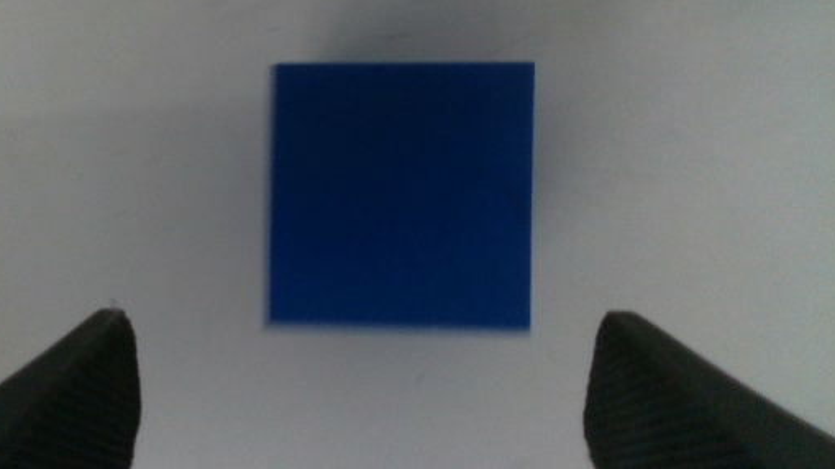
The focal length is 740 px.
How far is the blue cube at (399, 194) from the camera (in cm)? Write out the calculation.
True span ≈ 5.3 cm
Edge pixels: (271, 192), (530, 197)
Span in the image = √((530 − 271)² + (197 − 192)²) = 259 px
Depth = focal length × true span / span in the image = 740 × 5.3 / 259 = 15.1 cm
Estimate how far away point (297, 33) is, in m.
0.20
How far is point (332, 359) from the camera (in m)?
0.20
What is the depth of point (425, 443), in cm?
19.8
